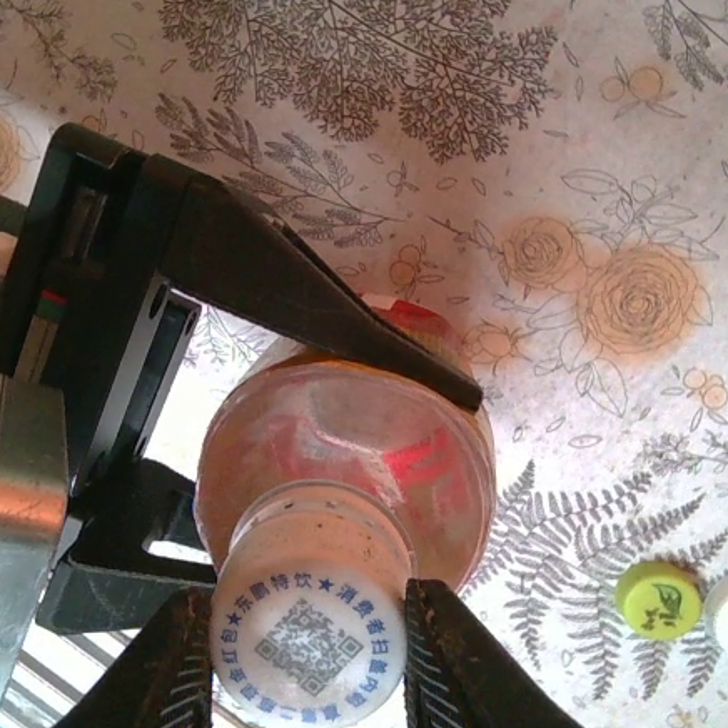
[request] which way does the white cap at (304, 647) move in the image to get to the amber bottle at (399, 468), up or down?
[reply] up
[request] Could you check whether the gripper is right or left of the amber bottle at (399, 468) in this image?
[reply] left
